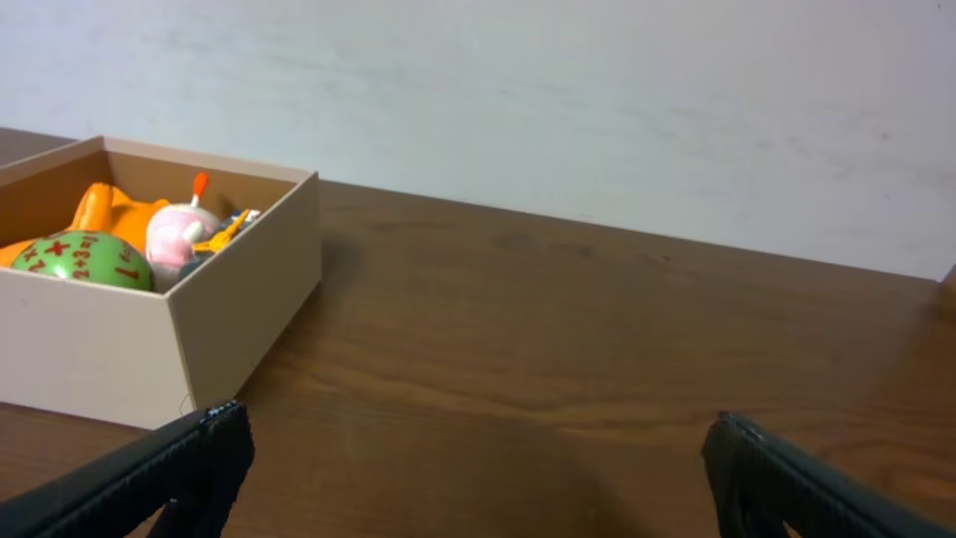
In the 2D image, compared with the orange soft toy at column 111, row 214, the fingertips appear lower.
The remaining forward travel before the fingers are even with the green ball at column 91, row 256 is 17.1 centimetres.
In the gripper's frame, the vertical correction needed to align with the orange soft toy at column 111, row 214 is 4.1 centimetres down.
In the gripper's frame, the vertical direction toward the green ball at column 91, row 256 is down.
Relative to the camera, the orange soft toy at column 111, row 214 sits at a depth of 35.6 centimetres.
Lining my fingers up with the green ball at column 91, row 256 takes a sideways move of 21.3 centimetres to the left.
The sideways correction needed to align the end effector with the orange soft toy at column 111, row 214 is 27.1 centimetres to the left.
